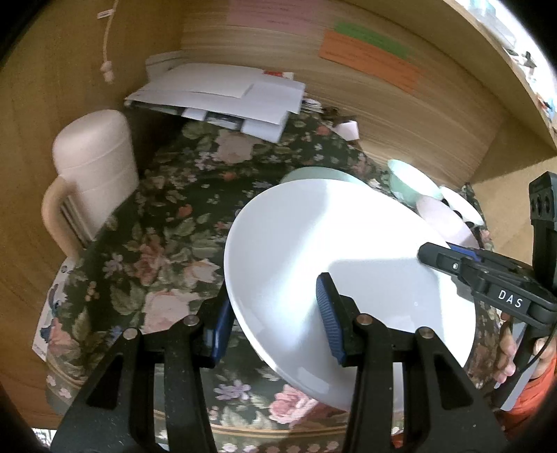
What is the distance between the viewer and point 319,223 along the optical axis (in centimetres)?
16.7

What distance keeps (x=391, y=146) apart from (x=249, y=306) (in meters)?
0.469

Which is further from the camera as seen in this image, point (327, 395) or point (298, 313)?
point (298, 313)

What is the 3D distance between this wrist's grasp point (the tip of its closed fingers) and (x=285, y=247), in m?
0.024

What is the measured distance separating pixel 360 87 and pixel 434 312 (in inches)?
15.52

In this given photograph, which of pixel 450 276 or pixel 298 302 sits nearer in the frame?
pixel 298 302

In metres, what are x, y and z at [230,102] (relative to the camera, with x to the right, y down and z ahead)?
(-0.051, -0.130, 0.199)

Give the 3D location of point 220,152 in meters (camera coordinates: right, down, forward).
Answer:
(-0.079, -0.097, 0.272)

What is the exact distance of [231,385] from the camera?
13.5cm

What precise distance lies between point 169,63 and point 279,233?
0.353 metres

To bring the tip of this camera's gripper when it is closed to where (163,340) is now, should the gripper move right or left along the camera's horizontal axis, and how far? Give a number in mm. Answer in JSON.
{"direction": "left", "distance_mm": 46}

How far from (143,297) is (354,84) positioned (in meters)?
0.469

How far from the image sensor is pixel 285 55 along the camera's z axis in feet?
0.975

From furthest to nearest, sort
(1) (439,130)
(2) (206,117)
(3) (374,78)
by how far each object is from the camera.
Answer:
(1) (439,130)
(3) (374,78)
(2) (206,117)

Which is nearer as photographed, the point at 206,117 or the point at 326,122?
the point at 206,117

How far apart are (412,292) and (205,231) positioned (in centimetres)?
21.7

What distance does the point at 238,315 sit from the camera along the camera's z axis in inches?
3.61

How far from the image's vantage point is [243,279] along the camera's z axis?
4.30 inches

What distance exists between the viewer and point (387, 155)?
43.1cm

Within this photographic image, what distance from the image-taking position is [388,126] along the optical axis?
0.381m

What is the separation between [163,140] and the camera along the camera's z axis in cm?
25.4

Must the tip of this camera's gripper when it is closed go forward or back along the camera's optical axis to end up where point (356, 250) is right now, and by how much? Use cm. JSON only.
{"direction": "forward", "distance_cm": 2.9}

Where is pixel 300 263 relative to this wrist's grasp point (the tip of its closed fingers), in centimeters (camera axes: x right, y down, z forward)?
(1.5, -0.8, 1.0)

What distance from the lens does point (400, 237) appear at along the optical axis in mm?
171

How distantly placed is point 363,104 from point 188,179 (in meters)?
0.355

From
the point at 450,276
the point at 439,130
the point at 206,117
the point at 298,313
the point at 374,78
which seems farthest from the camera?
the point at 439,130

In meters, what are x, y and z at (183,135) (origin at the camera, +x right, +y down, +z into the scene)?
(-0.123, -0.116, 0.242)
